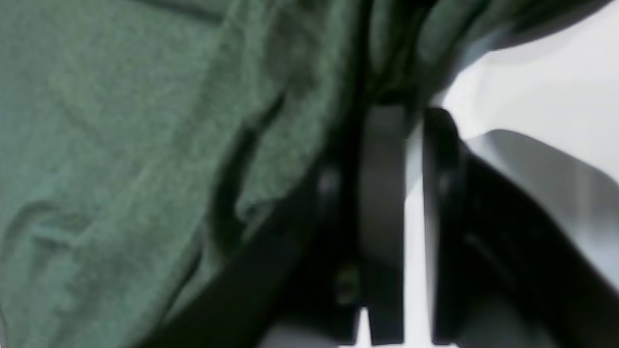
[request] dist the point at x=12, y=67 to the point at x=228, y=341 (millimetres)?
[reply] Roughly 387 millimetres
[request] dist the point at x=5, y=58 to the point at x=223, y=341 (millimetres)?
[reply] Roughly 402 millimetres
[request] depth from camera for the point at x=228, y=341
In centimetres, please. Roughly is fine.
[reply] Roughly 7 centimetres
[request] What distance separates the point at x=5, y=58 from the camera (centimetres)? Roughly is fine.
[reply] Roughly 41 centimetres
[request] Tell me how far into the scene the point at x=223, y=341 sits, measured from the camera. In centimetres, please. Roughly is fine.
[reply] Roughly 7 centimetres
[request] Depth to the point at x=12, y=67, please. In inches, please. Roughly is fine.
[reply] Roughly 16 inches
